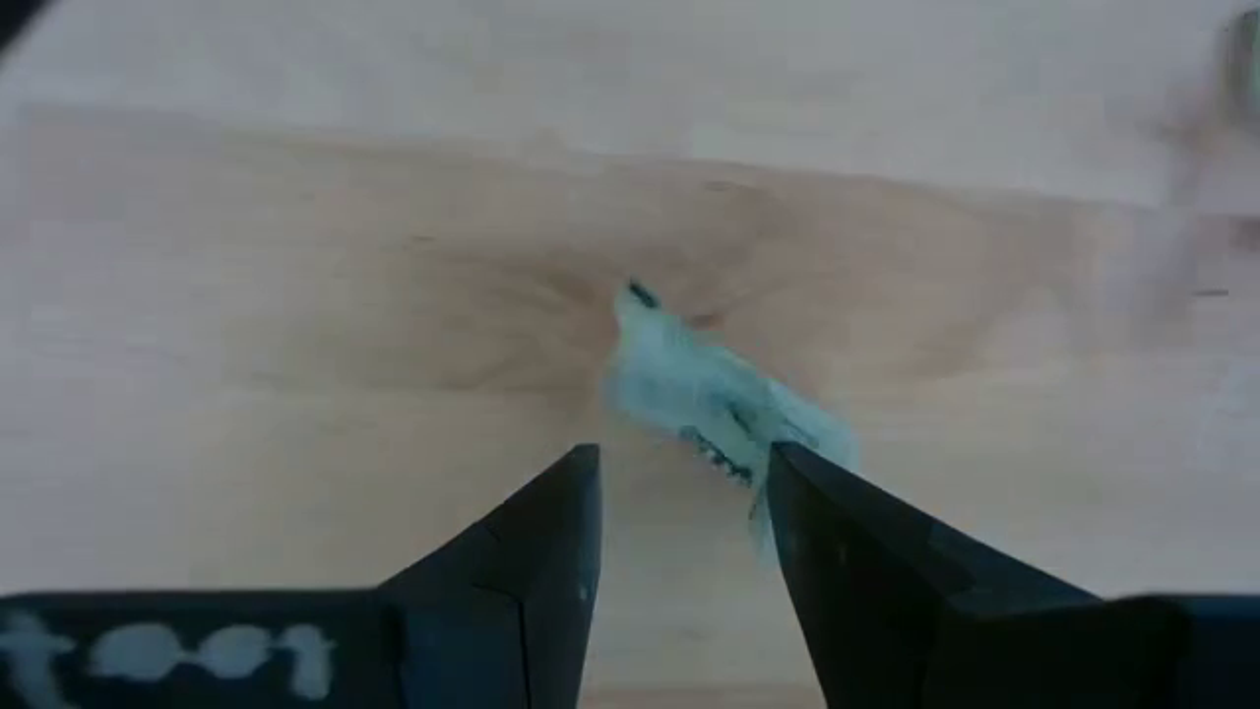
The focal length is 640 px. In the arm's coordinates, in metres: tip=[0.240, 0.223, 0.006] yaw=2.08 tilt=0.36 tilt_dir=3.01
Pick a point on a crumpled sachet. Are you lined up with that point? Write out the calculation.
Crumpled sachet: pixel (713, 400)
Going straight down, the gripper lands at: (671, 456)
Error right in the image ~ 0.004 m
Error up in the image ~ 0.011 m
Image right, in the arm's axes = (cos(yaw), sin(yaw)) = (cos(2.08), sin(2.08)) = (-0.487, 0.873)
Image up, in the arm's axes = (-sin(yaw), cos(yaw)) = (-0.873, -0.487)
Move = error right * image right + error up * image up = 0.004 * (-0.487, 0.873) + 0.011 * (-0.873, -0.487) = (-0.012, -0.002) m
Target = tip + move = (0.240, 0.223) + (-0.012, -0.002) = (0.228, 0.221) m
Distance to move = sqrt((-0.012)**2 + (-0.002)**2) = 0.012 m
Lined up (within 0.02 m)? 0.012 < 0.02, so yes
